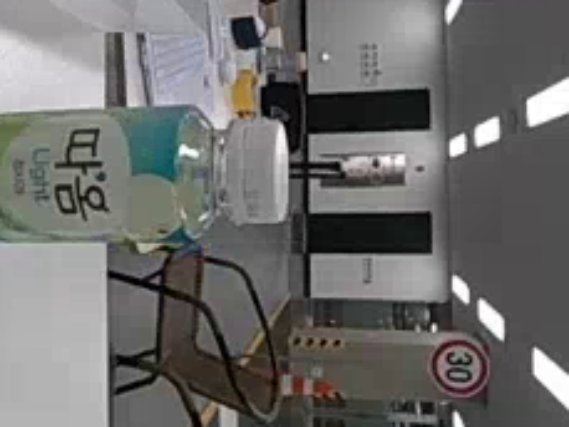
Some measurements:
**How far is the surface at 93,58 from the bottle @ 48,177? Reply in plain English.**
About 0.27 m apart.

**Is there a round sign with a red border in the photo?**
Yes, a round sign with a red border is in the background.

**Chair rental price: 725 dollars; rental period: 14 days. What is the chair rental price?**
The chair rental price is 725 dollars.

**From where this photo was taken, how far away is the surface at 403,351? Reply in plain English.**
Estimated at 4.93 m.

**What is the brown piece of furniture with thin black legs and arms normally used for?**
Sitting on

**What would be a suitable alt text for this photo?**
A sideways view of a drink bottle with a white cap in a large indoor space with a chair and a speed sign.

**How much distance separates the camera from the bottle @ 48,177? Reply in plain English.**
The camera is 0.19 m from the bottle @ 48,177.

